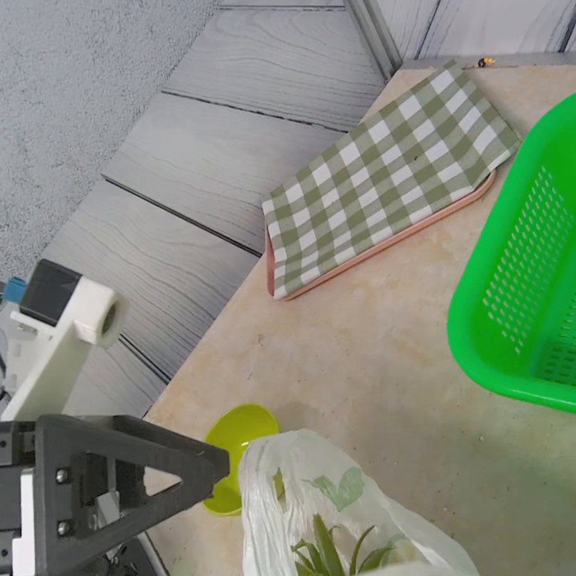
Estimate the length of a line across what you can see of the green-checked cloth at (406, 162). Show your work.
Actual size ≈ 30.8 cm
Opposite edges: (273, 251), (491, 106)
Size in the image = √((491 − 273)² + (251 − 106)²) = 262 px
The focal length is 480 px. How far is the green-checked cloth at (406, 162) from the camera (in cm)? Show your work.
Distance = focal length × actual size / size in the image = 480 × 30.8 / 262 = 56.4 cm
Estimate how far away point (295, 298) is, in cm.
61.5
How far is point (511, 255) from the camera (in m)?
0.37
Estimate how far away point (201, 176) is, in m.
0.67
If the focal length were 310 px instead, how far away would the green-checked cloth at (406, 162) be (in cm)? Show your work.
Distance = focal length × actual size / size in the image = 310 × 30.8 / 262 = 36.4 cm
